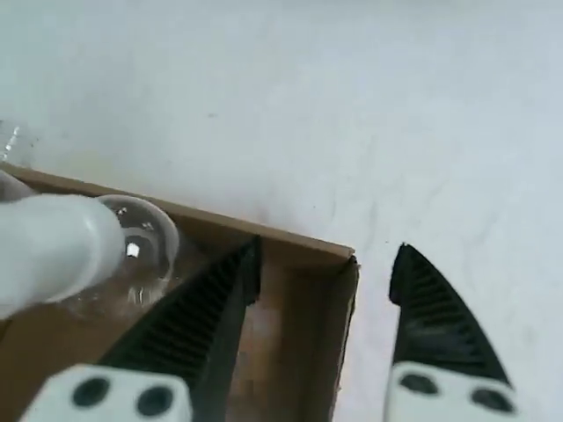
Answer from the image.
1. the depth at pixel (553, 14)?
25.7 cm
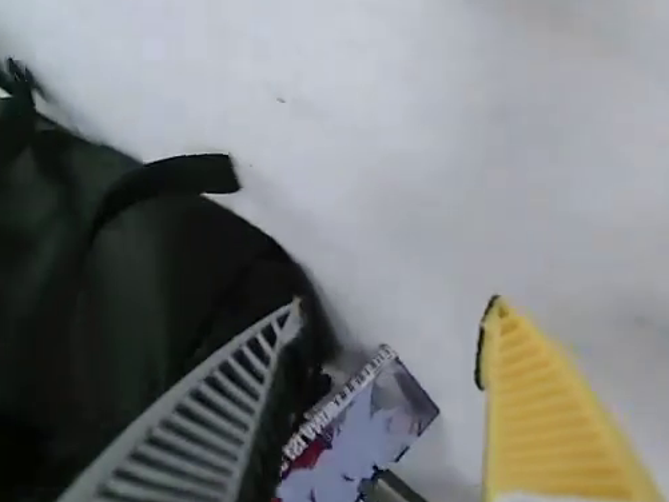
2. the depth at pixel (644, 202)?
13.7 cm
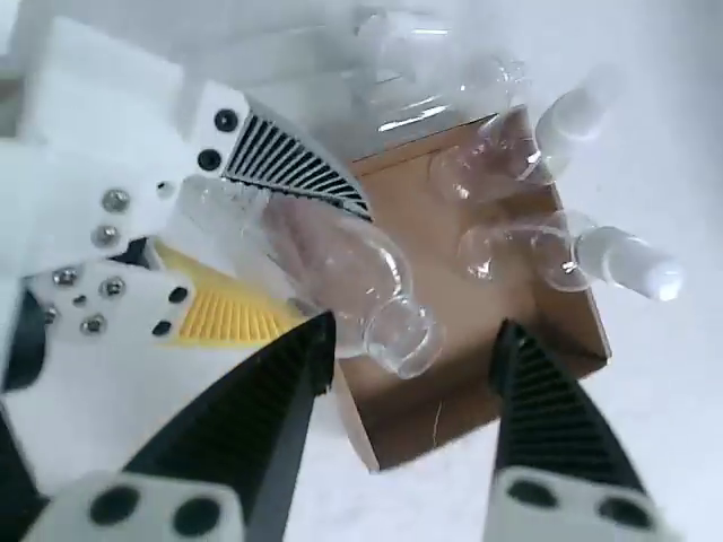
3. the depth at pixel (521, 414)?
9.7 cm
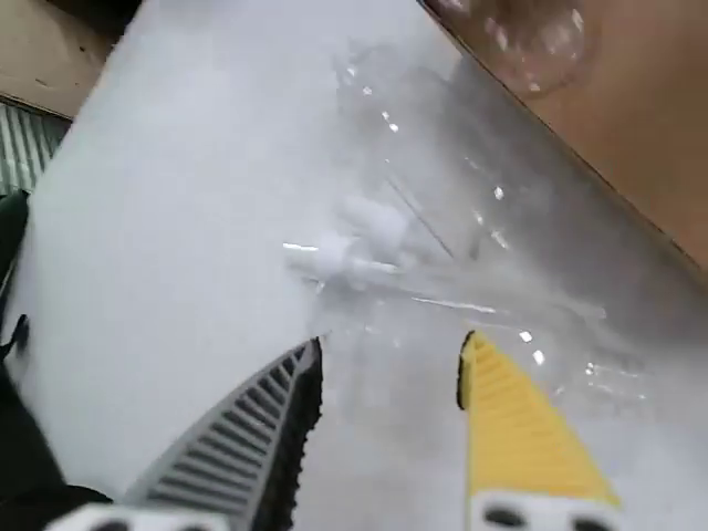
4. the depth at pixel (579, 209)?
16.7 cm
